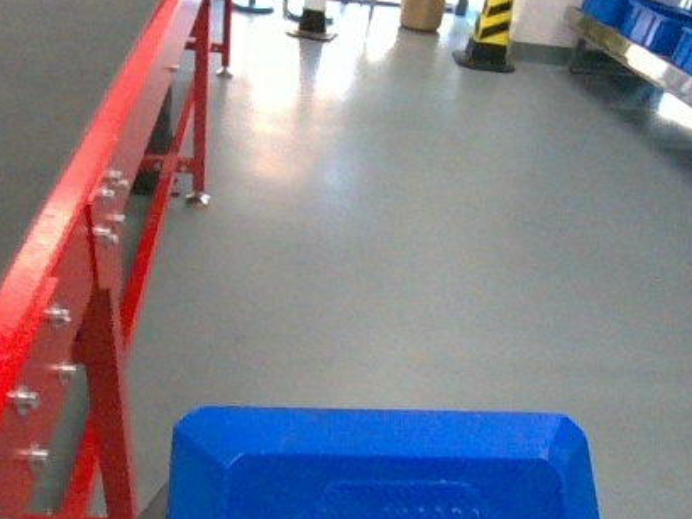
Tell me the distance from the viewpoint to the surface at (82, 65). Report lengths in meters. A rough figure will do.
Around 0.90 m.

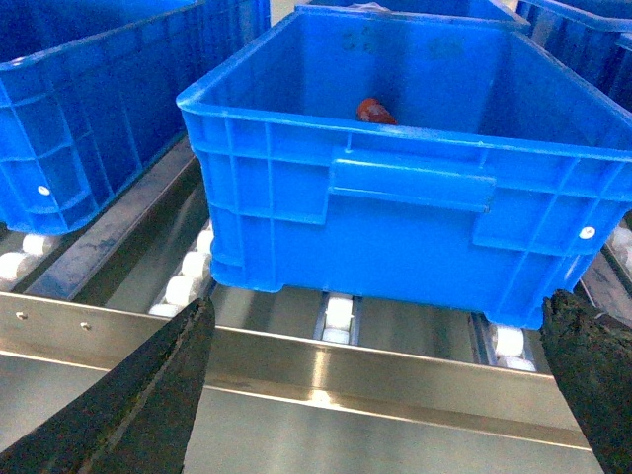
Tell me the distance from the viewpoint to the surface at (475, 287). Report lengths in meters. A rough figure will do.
Around 0.31 m.

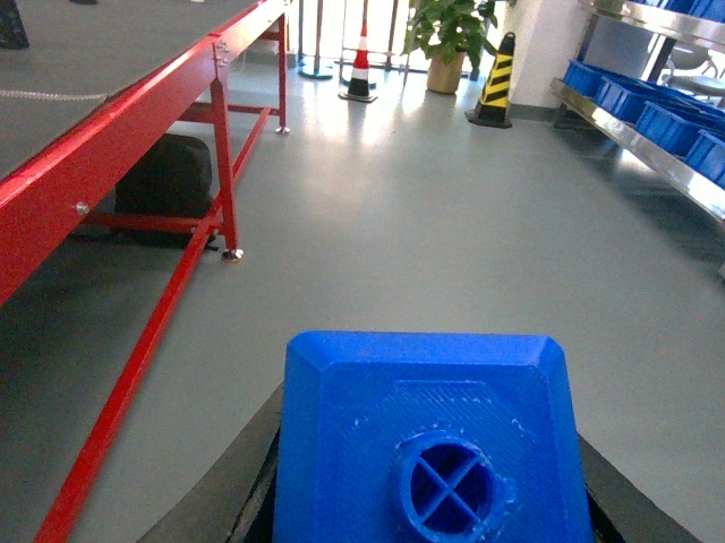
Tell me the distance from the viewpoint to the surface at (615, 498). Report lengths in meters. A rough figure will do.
Around 0.06 m.

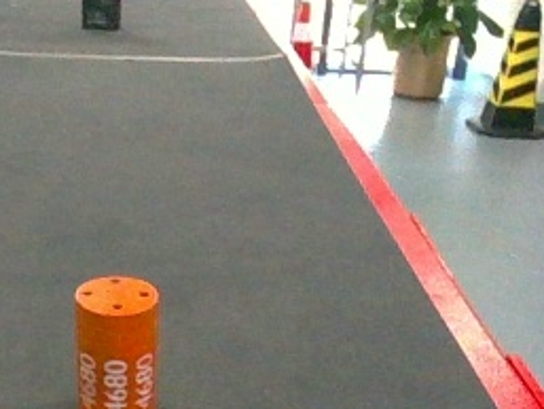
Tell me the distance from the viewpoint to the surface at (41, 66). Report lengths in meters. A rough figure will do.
Around 1.36 m.

